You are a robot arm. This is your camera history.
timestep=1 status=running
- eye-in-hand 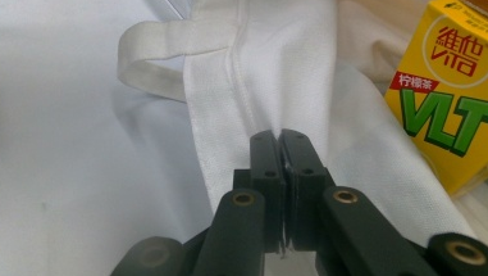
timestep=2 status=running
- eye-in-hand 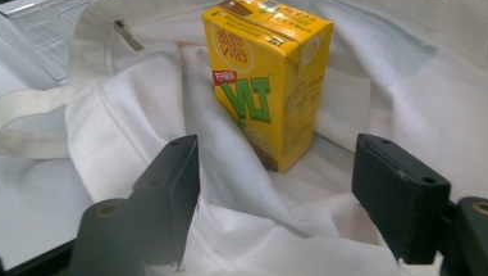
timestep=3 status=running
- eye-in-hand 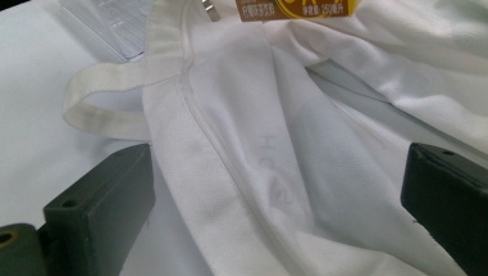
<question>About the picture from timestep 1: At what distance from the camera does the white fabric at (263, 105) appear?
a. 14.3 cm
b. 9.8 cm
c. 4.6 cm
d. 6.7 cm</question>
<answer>a.</answer>
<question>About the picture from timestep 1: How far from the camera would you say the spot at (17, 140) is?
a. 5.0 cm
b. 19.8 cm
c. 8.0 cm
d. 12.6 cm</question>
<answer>b.</answer>
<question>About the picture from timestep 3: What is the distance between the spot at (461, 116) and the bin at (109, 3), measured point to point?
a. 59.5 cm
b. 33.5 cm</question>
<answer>b.</answer>
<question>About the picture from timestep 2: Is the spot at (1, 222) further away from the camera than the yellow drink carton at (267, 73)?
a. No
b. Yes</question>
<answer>b.</answer>
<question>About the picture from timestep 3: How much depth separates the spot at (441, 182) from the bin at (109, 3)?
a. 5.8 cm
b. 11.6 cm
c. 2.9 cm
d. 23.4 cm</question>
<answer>d.</answer>
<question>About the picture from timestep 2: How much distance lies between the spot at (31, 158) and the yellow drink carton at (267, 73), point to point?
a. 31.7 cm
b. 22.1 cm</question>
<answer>b.</answer>
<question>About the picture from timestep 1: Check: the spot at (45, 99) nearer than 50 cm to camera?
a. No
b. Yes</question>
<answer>b.</answer>
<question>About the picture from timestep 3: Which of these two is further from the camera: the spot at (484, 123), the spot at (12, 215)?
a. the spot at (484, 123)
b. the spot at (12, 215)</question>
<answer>b.</answer>
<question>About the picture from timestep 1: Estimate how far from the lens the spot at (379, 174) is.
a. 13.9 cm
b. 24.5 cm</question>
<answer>a.</answer>
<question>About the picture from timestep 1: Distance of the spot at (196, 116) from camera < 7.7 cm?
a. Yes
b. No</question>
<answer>b.</answer>
